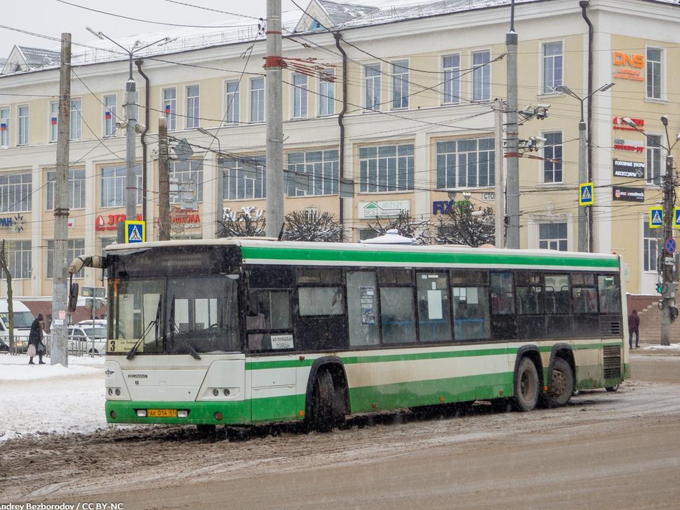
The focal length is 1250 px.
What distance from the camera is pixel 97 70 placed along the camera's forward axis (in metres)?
67.4

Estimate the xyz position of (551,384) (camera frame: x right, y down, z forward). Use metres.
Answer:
(3.56, 2.17, 21.05)

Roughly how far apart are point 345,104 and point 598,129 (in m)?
12.6

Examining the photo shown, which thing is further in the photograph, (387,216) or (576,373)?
(387,216)

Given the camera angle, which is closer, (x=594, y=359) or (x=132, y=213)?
(x=594, y=359)

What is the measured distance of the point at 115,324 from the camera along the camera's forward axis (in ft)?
54.0

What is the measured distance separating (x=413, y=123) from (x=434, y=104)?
1.36 metres

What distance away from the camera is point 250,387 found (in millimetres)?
15775

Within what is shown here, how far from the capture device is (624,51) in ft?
176

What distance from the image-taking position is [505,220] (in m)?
31.6

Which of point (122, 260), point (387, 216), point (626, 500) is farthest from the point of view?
point (387, 216)

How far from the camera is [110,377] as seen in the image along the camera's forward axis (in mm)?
16352

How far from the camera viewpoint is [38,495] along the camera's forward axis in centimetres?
1075

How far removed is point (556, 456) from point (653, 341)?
4034cm

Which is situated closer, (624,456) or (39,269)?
(624,456)

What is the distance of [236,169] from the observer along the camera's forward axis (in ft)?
201

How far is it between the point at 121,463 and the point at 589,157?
138ft

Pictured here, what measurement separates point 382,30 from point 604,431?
43.4 meters

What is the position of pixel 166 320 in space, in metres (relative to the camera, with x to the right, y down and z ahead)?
(-2.21, 0.84, 16.03)

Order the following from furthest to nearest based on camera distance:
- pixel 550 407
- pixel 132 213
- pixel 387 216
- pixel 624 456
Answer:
pixel 387 216 > pixel 132 213 > pixel 550 407 > pixel 624 456

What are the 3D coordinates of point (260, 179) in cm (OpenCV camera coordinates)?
(-390, -370, 6138)

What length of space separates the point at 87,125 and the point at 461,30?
22.9 m

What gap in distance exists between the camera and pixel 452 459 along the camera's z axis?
1308cm
